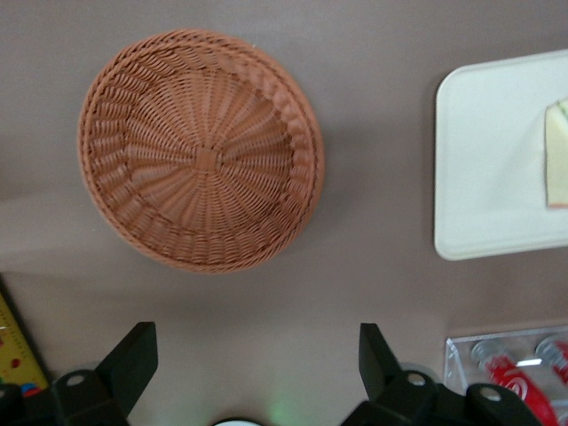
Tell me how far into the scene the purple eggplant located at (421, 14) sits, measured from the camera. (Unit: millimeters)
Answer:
I can't tell, because I don't see any purple eggplant.
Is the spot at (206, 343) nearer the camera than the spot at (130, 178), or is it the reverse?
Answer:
the spot at (130, 178)
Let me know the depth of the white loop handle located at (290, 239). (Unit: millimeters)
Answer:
I can't tell, because I don't see any white loop handle.
